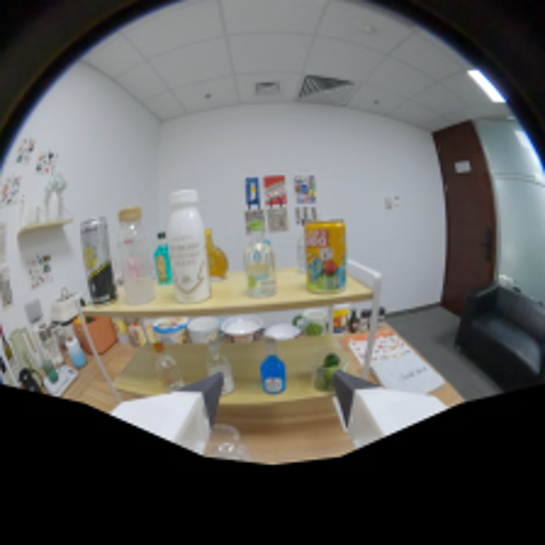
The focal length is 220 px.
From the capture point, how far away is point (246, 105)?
1725 mm

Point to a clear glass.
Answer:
(225, 441)

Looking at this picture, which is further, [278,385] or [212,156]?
[212,156]

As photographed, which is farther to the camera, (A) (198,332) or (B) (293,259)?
(B) (293,259)

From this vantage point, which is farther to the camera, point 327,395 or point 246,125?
point 246,125

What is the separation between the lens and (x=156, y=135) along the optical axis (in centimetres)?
167.9

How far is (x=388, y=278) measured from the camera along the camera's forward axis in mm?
2211

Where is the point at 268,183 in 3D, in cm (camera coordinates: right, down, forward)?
(-3.7, -87.8, 193.8)

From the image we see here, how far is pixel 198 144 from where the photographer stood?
1.802 m

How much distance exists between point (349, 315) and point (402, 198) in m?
2.027

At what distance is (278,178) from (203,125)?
1.043m

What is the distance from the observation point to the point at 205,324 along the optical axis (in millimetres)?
721

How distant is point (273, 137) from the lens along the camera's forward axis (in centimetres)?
182.9

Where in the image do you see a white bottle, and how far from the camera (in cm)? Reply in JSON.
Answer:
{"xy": [188, 246], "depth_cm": 25.0}

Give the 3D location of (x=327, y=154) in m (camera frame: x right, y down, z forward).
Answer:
(0.560, -1.228, 1.886)

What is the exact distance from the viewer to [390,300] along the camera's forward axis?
2.279m

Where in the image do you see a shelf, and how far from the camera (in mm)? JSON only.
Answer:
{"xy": [232, 300], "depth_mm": 272}

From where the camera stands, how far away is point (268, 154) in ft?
6.135

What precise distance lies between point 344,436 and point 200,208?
2.091 metres

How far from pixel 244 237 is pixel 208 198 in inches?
21.26
